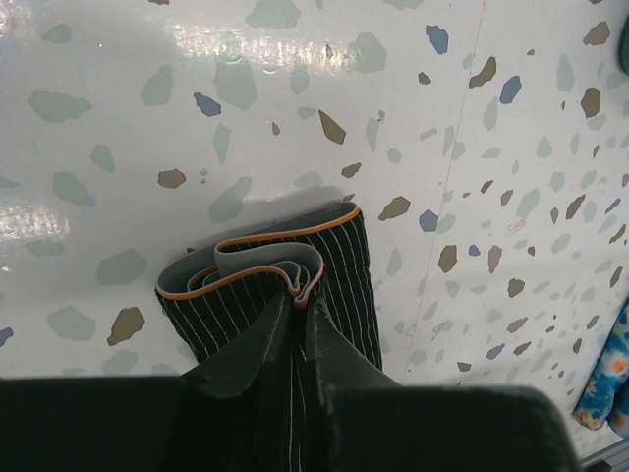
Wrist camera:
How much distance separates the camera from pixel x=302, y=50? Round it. About 15 centimetres
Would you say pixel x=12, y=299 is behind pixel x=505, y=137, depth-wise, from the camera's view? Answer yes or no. No
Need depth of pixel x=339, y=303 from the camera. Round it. About 17 centimetres
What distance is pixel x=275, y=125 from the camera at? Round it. About 16 centimetres
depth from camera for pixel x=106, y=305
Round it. About 16 centimetres
